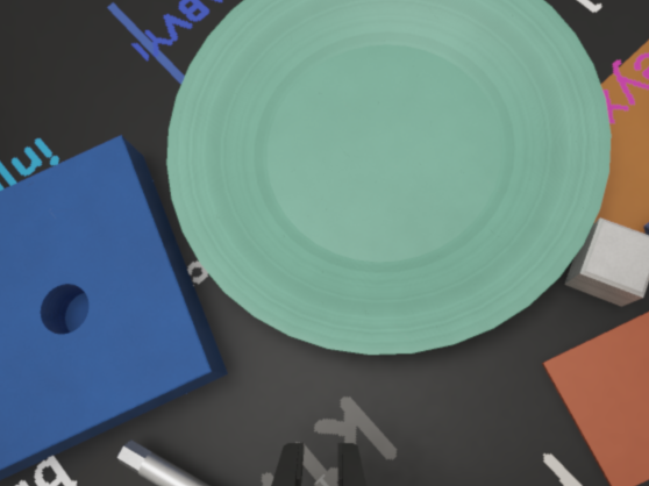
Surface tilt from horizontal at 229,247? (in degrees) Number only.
22
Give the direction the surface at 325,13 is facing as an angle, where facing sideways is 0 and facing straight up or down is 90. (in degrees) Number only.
68
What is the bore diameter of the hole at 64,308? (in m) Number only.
0.02
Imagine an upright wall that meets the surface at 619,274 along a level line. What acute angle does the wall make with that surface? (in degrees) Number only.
90
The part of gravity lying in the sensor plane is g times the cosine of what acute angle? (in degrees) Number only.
73
